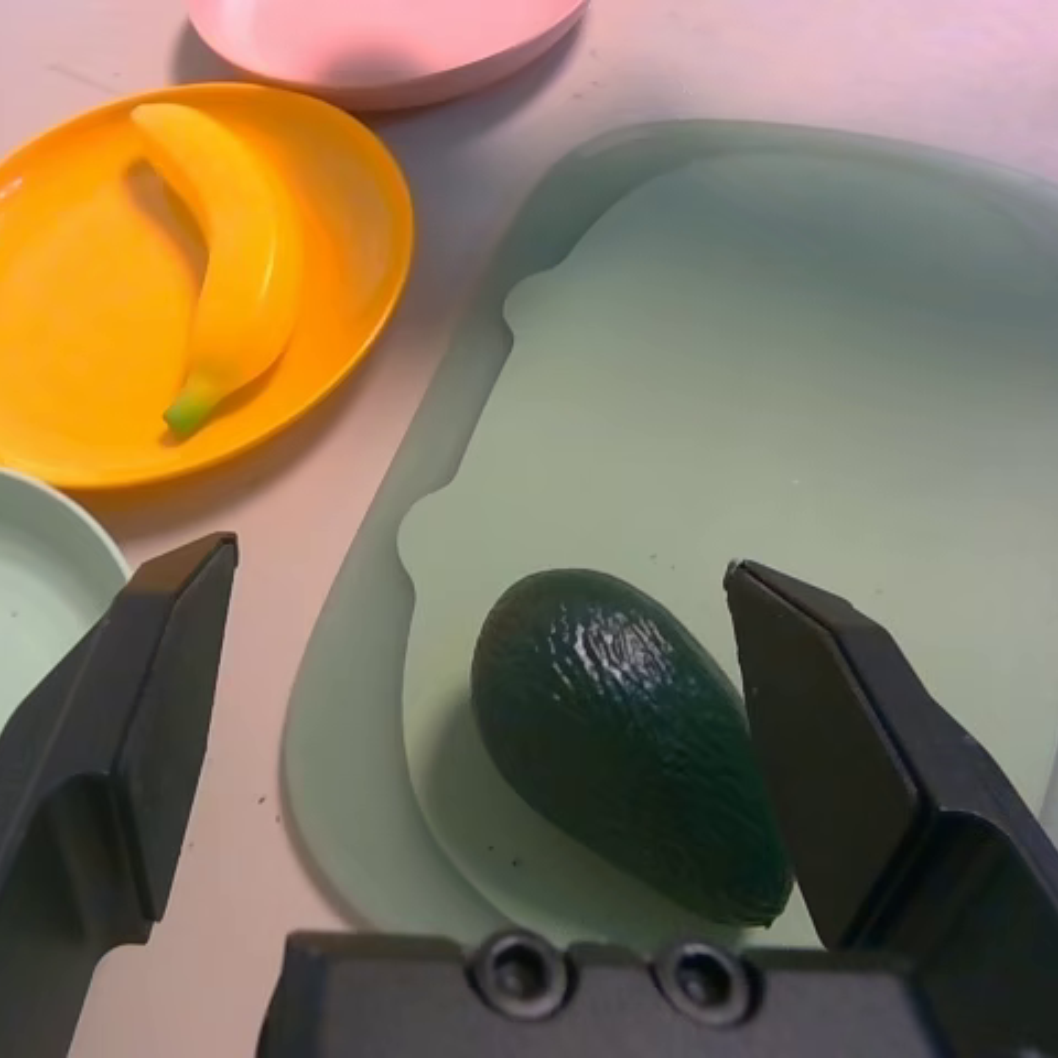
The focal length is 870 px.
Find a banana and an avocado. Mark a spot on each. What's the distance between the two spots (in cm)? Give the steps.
Banana: pixel (236, 197), depth ~ 31.5 cm
Avocado: pixel (609, 717), depth ~ 17.5 cm
Gap across the image ~ 19.0 cm
Depth gap = 31.5 - 17.5 = 14.0 cm
Distance = sqrt(gap across the image**2 + depth gap**2) = sqrt(19.0**2 + 14.0**2) = 23.6 cm
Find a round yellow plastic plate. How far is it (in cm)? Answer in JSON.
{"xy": [49, 296], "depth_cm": 34.9}
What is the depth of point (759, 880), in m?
0.174
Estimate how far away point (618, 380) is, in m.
0.283
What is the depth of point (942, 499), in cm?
24.2
